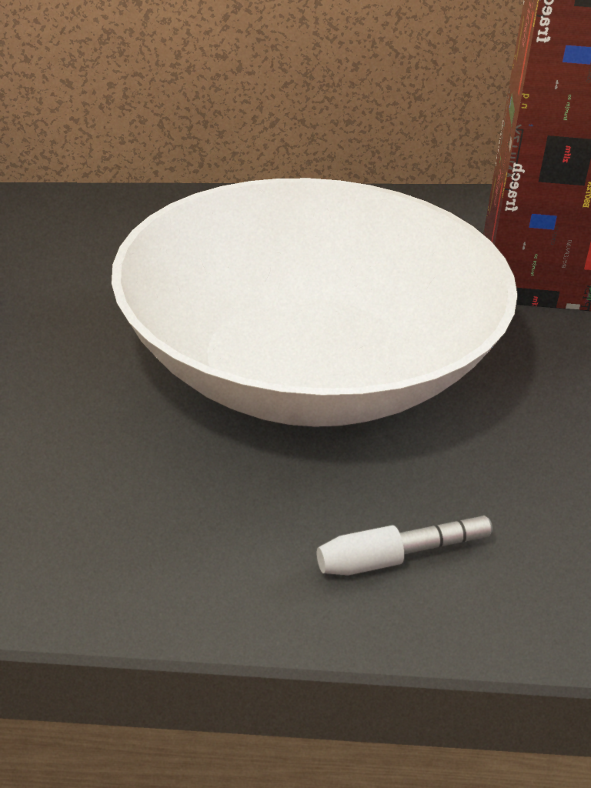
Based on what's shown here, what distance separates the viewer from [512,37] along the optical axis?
0.47 m

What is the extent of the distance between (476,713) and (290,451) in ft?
0.35

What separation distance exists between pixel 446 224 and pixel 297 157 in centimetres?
11.8

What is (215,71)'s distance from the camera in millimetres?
467

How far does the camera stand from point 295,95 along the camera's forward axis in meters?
0.48

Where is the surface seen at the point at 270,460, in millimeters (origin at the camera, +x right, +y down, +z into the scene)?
(-8, 22, 349)

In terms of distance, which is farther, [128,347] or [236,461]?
[128,347]

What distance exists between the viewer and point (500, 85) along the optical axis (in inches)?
18.95

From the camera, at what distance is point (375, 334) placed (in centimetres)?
40.1

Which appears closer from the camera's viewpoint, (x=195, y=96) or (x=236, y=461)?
(x=236, y=461)

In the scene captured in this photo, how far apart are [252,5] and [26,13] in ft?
0.31

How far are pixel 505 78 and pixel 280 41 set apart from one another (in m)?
0.10

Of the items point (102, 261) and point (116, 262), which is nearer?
point (116, 262)

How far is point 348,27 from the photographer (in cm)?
46.0

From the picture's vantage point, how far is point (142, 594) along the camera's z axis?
30.2 cm

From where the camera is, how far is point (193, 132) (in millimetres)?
484

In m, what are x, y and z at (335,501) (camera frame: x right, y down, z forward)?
(0.012, 0.034, 0.335)
